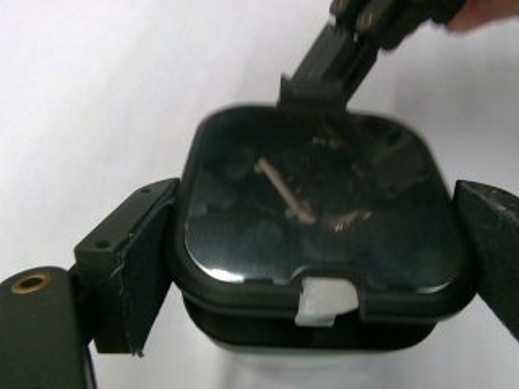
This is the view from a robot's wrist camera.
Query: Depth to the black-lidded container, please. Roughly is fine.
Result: 3 inches
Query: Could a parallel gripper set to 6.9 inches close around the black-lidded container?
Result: Yes
